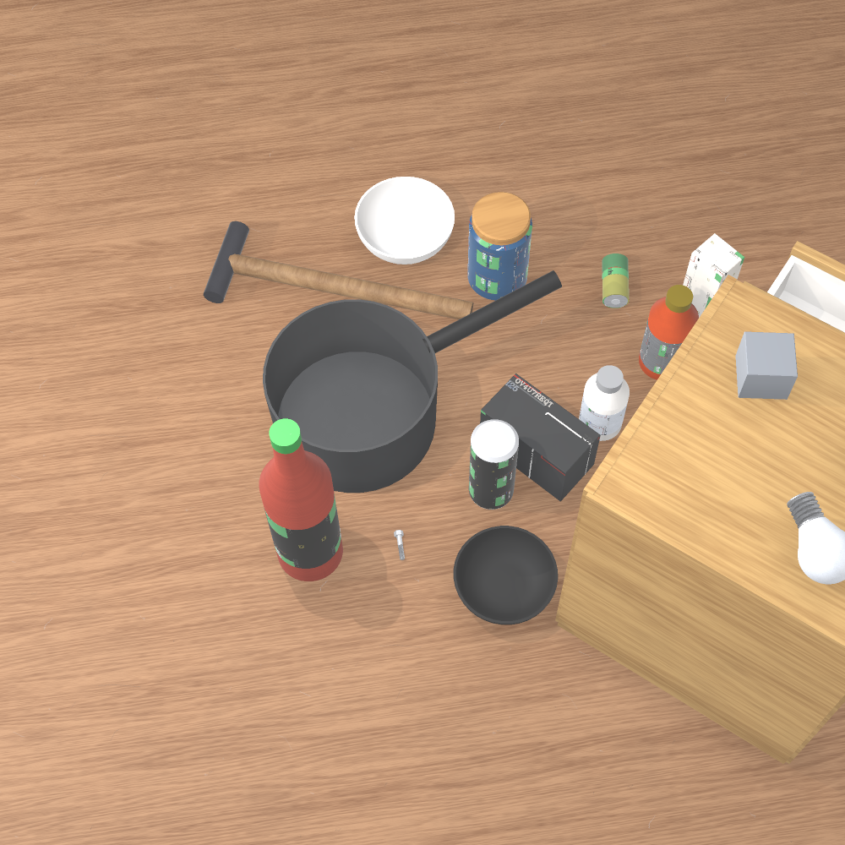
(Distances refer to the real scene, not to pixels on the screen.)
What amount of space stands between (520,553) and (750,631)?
374mm

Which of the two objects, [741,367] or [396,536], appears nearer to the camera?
[741,367]

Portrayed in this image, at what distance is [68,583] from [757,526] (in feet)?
2.607

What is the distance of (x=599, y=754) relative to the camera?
1.514m

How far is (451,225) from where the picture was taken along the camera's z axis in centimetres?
177.8

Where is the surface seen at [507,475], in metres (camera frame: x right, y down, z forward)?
(0.095, 0.059, 1.572)

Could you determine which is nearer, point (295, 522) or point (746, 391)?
point (746, 391)

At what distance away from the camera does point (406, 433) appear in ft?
5.140

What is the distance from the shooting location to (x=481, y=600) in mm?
1591

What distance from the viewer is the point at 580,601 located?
4.861ft

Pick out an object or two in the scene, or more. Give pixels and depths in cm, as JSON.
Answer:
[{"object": "bulb", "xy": [818, 541], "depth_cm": 119.7}, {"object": "can", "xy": [493, 464], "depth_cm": 153.6}]

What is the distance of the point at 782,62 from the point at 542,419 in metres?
0.703

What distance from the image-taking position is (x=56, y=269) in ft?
5.939

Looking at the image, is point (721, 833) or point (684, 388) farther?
point (721, 833)

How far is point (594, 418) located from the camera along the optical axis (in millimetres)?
1645

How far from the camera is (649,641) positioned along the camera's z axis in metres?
1.458

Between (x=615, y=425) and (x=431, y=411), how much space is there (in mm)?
225

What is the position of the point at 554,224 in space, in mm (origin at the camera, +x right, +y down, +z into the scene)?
(172, -258, 1834)
